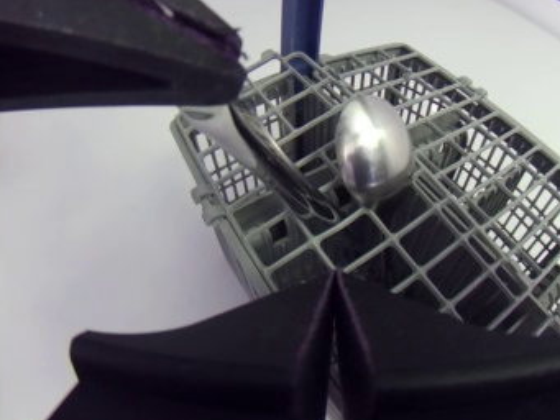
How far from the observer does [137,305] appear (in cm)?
24.5

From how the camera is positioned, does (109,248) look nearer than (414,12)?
Yes

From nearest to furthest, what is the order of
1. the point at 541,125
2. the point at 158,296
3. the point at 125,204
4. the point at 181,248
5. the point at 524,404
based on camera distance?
1. the point at 524,404
2. the point at 158,296
3. the point at 181,248
4. the point at 125,204
5. the point at 541,125

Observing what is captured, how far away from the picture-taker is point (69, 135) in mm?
362

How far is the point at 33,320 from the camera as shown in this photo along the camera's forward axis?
239 mm

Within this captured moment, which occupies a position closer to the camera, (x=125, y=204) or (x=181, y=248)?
(x=181, y=248)

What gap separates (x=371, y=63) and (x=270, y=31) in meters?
0.32

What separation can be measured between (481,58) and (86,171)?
1.586 ft

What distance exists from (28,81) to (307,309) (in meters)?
0.07

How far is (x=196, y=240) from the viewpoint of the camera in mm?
274

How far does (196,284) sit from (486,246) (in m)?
0.19

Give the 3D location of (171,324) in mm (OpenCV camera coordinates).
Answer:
(-74, 76, 236)

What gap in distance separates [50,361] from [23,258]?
0.10m

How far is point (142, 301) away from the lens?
0.811 ft

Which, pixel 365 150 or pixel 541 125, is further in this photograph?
pixel 541 125

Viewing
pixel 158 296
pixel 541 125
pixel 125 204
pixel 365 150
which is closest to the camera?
pixel 365 150

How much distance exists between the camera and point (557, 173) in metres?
0.13

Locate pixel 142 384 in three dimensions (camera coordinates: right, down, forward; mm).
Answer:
(-18, 22, 42)

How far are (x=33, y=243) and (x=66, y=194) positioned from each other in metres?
0.06

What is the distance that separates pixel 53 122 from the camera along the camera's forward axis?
1.250 ft

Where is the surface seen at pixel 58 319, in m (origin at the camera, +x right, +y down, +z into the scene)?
(-0.171, 0.084, 0.240)

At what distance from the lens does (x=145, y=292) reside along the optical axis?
0.25m

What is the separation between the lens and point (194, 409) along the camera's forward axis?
42 millimetres
